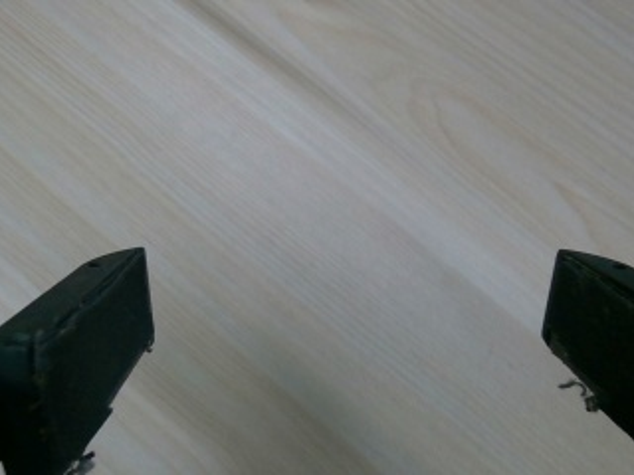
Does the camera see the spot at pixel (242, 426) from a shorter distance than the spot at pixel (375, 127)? Yes.
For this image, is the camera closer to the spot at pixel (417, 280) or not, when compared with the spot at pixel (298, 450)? No.
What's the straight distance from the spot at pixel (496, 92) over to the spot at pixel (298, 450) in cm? About 18.9 centimetres.
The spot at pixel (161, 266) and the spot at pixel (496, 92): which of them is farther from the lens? The spot at pixel (496, 92).
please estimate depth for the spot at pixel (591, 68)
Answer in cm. About 23.5 centimetres.
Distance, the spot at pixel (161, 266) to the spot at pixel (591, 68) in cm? About 24.3 centimetres.
